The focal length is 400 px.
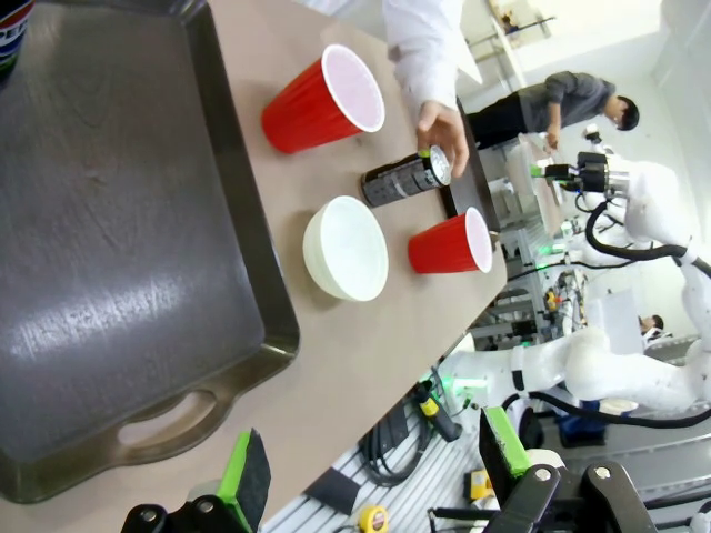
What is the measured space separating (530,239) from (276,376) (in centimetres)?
220.9

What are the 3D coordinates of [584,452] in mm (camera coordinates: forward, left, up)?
(3183, -2317, -1728)

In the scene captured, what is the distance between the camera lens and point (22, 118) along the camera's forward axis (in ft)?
0.689

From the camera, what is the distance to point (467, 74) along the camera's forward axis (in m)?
1.296

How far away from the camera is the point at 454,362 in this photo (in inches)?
38.68

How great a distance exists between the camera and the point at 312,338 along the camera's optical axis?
0.422m

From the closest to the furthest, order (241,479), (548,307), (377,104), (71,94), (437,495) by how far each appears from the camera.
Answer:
(241,479)
(71,94)
(377,104)
(437,495)
(548,307)

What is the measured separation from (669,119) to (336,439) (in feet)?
16.934

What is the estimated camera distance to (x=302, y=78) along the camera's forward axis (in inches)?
14.55

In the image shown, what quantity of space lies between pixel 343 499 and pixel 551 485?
60.9 centimetres

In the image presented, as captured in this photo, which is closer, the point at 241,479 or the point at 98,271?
the point at 241,479

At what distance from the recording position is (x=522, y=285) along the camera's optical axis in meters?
2.266

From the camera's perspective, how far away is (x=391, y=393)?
1.690ft

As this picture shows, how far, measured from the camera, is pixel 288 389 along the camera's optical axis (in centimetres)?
38.3

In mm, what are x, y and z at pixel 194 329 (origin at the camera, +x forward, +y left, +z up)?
(317, 126, -45)

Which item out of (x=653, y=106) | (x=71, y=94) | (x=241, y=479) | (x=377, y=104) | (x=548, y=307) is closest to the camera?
(x=241, y=479)

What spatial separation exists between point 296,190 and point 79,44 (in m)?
0.277

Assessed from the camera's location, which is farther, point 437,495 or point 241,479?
point 437,495

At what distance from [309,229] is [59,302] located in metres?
0.249

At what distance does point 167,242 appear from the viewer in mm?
308

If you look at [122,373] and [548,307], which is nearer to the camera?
[122,373]

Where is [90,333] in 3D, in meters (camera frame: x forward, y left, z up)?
(0.242, 0.180, -0.041)
